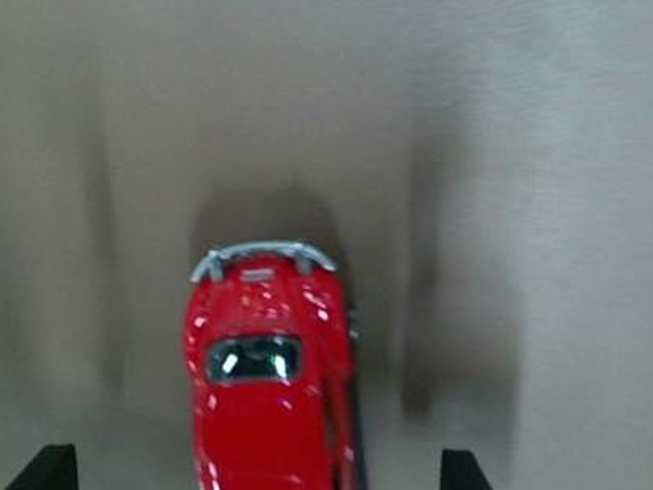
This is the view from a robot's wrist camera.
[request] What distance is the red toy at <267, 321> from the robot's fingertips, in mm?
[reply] 43mm
